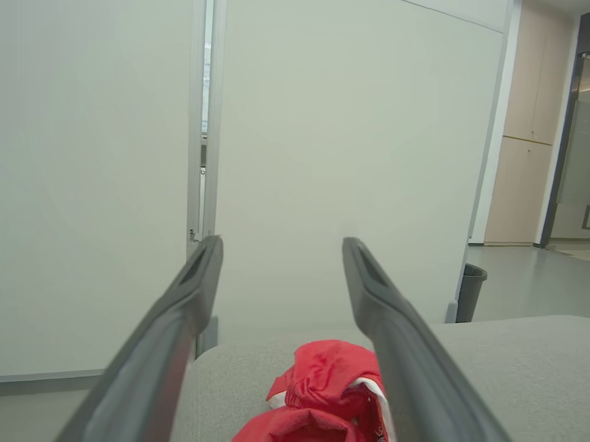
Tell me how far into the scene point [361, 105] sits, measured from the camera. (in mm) 961 millimeters
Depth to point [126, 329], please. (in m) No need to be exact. 0.83 meters
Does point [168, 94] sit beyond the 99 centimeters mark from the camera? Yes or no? no
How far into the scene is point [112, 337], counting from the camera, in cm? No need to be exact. 82 centimeters
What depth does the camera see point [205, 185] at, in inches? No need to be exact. 33 inches
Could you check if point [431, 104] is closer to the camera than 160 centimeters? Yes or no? yes
